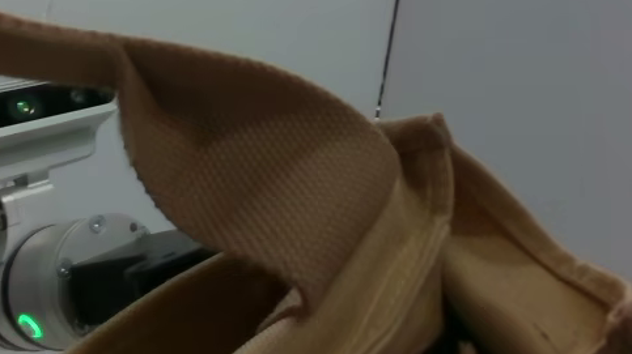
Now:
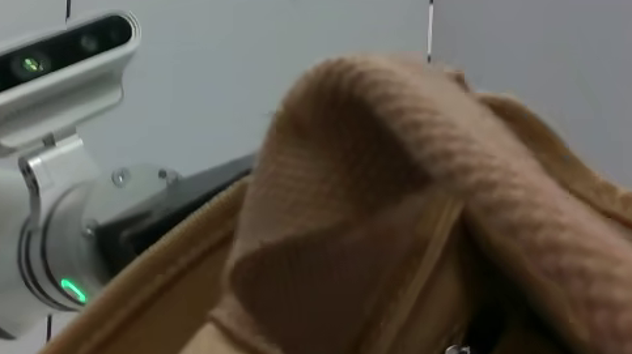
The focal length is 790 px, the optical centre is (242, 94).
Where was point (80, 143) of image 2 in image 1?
[50, 187]
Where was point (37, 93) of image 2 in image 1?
[24, 134]
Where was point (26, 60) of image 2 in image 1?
[20, 103]
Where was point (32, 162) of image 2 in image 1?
[4, 198]
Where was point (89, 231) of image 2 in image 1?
[63, 270]
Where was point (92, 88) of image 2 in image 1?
[72, 139]
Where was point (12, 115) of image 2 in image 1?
out of view
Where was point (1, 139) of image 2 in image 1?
out of view
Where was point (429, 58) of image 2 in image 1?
hidden
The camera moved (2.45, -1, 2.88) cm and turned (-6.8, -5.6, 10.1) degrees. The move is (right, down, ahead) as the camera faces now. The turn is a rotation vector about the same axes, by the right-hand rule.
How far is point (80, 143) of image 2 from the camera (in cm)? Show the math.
Match in image 1: (50, 187)
Lens distortion: small
Without the rotation = (50, 187) rotated by (6.8, 5.6, -10.1) degrees = (142, 117)
Disparity in x = 142 - 80 = 62 px
Pixels from centre = 142 - 242 = -100 px
Depth = (focal length × move right - pixels from centre × move ahead) / disparity = (790 × 2.45 - (-100) × 2.88) / 62 = (1935.5 - (-288)) / 62 = 2223.5 / 62 = 35.9 cm
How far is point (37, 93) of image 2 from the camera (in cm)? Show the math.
Match in image 1: (24, 134)
Lens distortion: small
Without the rotation = (24, 134) rotated by (6.8, 5.6, -10.1) degrees = (107, 71)
Disparity in x = 107 - 37 = 70 px
Pixels from centre = 107 - 242 = -135 px
Depth = (focal length × move right - pixels from centre × move ahead) / disparity = (790 × 2.45 - (-135) × 2.88) / 70 = (1935.5 - (-388.8)) / 70 = 2324.3 / 70 = 33.2 cm
